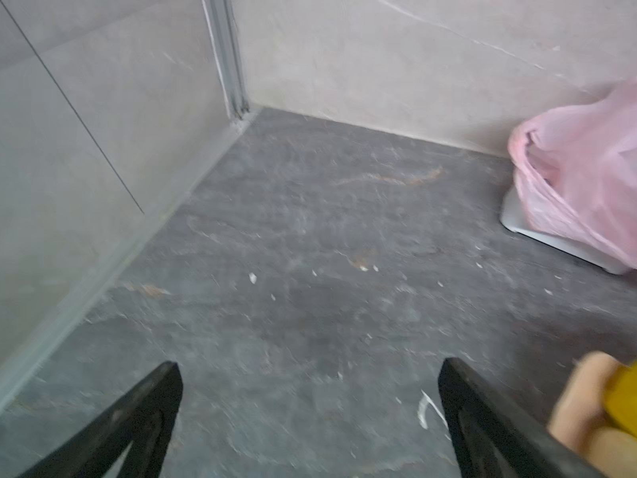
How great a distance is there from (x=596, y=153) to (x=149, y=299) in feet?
1.60

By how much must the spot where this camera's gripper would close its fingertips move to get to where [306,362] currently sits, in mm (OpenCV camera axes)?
(-9, 63, 165)

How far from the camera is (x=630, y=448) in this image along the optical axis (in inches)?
6.60

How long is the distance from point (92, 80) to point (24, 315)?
267mm

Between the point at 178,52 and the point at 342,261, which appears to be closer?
the point at 342,261

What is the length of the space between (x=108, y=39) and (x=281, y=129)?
0.26m

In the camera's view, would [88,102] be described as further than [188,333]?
Yes

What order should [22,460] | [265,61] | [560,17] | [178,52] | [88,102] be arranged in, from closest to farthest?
[22,460] → [88,102] → [560,17] → [178,52] → [265,61]

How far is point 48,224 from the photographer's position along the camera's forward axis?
299 mm

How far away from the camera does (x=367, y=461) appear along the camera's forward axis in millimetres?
221

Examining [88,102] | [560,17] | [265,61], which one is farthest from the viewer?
[265,61]

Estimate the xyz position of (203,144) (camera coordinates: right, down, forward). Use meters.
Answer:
(-0.223, -0.171, 0.504)

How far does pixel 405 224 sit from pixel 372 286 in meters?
0.10

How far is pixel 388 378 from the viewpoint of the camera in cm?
25.5

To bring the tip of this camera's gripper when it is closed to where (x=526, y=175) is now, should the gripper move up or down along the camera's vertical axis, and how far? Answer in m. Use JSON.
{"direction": "up", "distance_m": 0.111}

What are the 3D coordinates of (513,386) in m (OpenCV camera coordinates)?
(0.178, 0.125, 0.254)

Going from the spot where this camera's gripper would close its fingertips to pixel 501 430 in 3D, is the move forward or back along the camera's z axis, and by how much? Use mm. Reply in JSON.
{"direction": "back", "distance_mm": 32}

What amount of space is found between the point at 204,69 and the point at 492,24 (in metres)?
0.45

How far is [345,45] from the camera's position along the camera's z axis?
0.43 meters

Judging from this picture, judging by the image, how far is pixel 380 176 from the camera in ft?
1.34

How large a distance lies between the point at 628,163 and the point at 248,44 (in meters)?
0.55

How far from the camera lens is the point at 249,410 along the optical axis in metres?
0.24

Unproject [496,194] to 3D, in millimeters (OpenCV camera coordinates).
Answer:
(258, -61, 393)

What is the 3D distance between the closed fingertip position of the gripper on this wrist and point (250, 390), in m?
0.18

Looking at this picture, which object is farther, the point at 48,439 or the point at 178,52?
the point at 178,52

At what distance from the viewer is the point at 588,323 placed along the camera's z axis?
0.29 m

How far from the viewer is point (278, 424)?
0.23m
